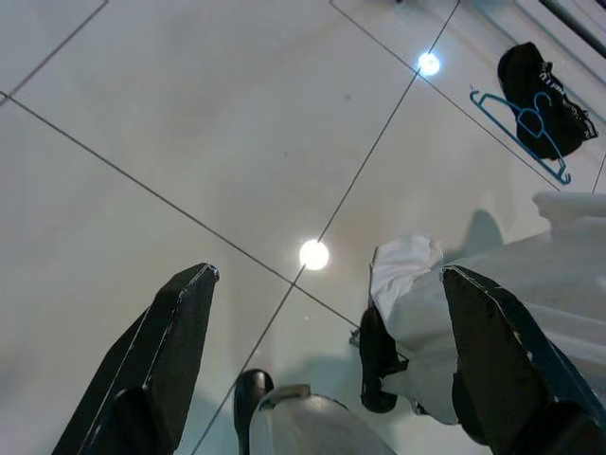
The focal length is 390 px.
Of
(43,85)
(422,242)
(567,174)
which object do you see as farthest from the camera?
(567,174)

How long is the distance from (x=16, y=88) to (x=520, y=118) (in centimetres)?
103.2

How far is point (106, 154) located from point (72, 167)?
2.15 inches

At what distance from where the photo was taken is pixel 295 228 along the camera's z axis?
687mm

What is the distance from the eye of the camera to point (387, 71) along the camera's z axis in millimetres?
835

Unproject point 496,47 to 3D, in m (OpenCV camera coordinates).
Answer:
(0.476, -0.441, 0.942)

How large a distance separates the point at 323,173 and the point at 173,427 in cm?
67.1

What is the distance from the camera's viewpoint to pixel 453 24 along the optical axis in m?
0.907

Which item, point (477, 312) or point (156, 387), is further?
point (477, 312)

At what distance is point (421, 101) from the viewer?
33.42 inches

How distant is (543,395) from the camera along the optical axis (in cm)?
6.8

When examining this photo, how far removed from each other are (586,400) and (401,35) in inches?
36.83

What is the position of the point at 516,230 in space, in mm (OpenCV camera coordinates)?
(489, 14, 878)

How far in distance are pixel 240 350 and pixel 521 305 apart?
1.915 ft

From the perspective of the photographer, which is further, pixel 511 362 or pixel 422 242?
pixel 422 242

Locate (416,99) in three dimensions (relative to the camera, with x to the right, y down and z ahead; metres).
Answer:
(0.245, -0.280, 0.845)

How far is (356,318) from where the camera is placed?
696 mm

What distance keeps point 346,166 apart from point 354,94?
16.6 cm

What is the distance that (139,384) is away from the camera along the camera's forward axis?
0.220 feet

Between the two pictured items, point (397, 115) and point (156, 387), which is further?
point (397, 115)

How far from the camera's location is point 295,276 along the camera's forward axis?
67.4 cm

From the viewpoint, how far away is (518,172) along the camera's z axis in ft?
2.987

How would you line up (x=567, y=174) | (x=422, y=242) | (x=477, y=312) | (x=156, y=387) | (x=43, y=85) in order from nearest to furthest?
(x=156, y=387), (x=477, y=312), (x=43, y=85), (x=422, y=242), (x=567, y=174)
